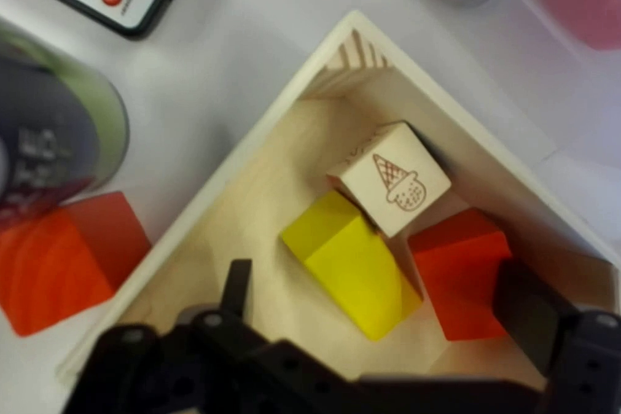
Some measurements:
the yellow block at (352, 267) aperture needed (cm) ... 2.7
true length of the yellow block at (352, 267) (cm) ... 5.5
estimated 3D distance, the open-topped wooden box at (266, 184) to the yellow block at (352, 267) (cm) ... 4.7
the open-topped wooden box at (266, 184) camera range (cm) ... 17.7
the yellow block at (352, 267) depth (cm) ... 16.1
